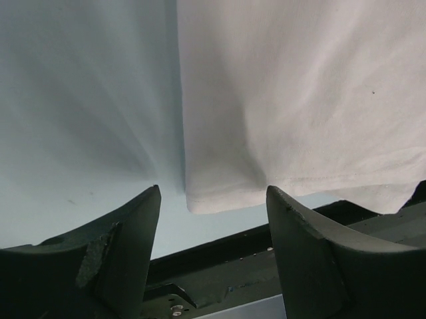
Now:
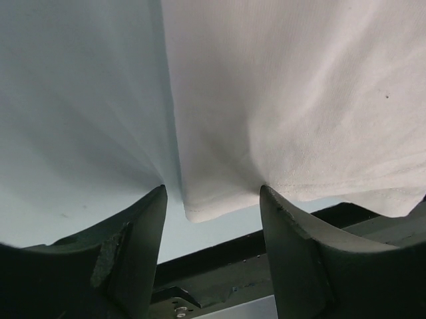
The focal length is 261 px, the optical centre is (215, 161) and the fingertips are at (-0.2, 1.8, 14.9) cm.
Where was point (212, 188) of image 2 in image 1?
[212, 178]
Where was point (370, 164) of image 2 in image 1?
[361, 158]
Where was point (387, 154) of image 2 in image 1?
[375, 148]
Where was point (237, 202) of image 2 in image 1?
[236, 199]
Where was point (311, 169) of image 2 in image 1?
[307, 162]
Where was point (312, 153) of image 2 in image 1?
[307, 146]
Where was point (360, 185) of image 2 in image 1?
[352, 180]
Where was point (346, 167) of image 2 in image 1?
[339, 161]
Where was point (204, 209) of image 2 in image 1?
[205, 201]
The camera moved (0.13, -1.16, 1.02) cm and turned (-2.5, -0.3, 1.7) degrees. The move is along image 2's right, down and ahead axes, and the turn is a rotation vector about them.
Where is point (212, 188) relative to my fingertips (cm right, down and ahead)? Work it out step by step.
In image 1: (212, 178)
Lens distortion: small
Without the rotation = (212, 178) rotated by (2.5, 0.3, -1.7) degrees = (214, 167)
Shift in y = 167 - 188 = -21 px
Pixels from centre = 167 - 161 = 6 px
Depth = (focal length * move down - pixels from centre * move ahead) / shift = (261 * (-1.16) - 6 * 1.02) / (-21) = (-302.76 - 6.12) / (-21) = -308.88 / (-21) = 14.7 cm
Right of the camera = (x - centre x) * depth / focal length = (212 - 215) * 14.7 / 261 = -0.2 cm
Down from the camera = (y - centre y) * depth / focal length = (188 - 161) * 14.7 / 261 = 1.5 cm
From the fingertips = (right, down, depth) - fingertips = (-0.2, 1.5, 14.7) - (-0.2, 1.8, 14.9) = (0.0, -0.3, -0.2) cm
Is that point where the fingertips would close? yes
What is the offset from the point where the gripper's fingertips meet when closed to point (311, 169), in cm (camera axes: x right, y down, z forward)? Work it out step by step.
In image 1: (307, 162)
Lens distortion: small
Without the rotation = (307, 162) rotated by (2.5, 0.3, -1.7) degrees = (308, 148)
Shift in y = 148 - 169 = -21 px
Pixels from centre = 148 - 161 = -13 px
Depth = (focal length * move down - pixels from centre * move ahead) / shift = (261 * (-1.16) - (-13) * 1.02) / (-21) = (-302.76 - (-13.26)) / (-21) = -289.5 / (-21) = 13.8 cm
Right of the camera = (x - centre x) * depth / focal length = (311 - 215) * 13.8 / 261 = 5.1 cm
Down from the camera = (y - centre y) * depth / focal length = (169 - 161) * 13.8 / 261 = 0.4 cm
From the fingertips = (right, down, depth) - fingertips = (5.1, 0.4, 13.8) - (-0.2, 1.8, 14.9) = (5.3, -1.4, -1.1) cm
Is that point where the fingertips would close? no
